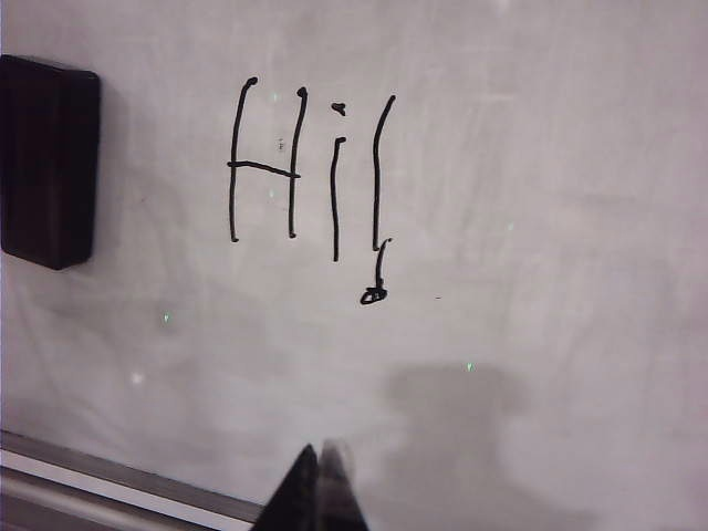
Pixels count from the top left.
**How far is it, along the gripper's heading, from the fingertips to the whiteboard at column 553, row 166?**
It's 18.9 cm.

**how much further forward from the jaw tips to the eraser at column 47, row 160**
Looks like 21.9 cm.

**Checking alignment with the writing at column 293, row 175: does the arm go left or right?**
Left, as far as I can tell.

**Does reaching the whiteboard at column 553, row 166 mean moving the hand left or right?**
Right.

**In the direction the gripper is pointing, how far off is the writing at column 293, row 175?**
21.5 cm forward.

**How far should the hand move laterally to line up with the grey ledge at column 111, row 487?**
19.2 cm left, approximately.

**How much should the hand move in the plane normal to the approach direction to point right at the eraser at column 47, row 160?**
Move the gripper 18.0 cm left and 2.2 cm down.

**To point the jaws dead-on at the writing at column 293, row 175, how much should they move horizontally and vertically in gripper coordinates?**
Shift 3.5 cm left and 2.8 cm down.

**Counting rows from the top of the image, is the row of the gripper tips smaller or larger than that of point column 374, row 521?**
The row number is smaller for the gripper tips.

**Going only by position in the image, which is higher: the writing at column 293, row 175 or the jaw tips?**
In the image, the writing at column 293, row 175 appears higher than the jaw tips.

